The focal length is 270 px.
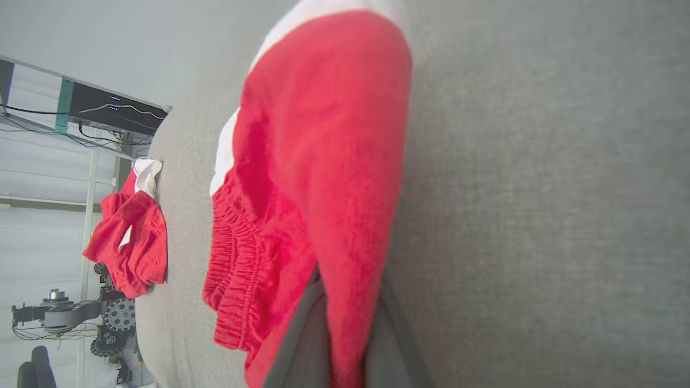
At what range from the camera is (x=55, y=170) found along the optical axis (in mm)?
1778

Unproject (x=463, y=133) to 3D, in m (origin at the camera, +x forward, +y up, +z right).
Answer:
(0.122, 0.028, 0.054)

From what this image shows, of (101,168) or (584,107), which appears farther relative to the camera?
(101,168)

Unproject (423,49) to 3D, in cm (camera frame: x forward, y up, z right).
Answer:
(14.4, 8.0, 4.3)

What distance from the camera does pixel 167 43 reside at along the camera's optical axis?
2.090 feet

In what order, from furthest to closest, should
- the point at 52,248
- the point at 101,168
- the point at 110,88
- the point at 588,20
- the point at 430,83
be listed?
the point at 101,168
the point at 52,248
the point at 110,88
the point at 430,83
the point at 588,20

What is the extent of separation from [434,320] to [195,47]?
2.631 feet

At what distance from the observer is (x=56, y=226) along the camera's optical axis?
1737 millimetres

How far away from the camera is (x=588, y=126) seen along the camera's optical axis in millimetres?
94

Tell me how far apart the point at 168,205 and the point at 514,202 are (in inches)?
15.82

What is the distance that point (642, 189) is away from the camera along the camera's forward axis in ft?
0.27

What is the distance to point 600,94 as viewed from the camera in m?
0.09

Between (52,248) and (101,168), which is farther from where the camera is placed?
(101,168)

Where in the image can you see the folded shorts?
[323, 135]

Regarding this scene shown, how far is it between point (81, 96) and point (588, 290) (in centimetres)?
171.4

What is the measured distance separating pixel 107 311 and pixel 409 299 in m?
1.66

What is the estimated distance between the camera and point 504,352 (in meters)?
0.10

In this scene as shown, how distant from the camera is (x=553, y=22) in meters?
0.11
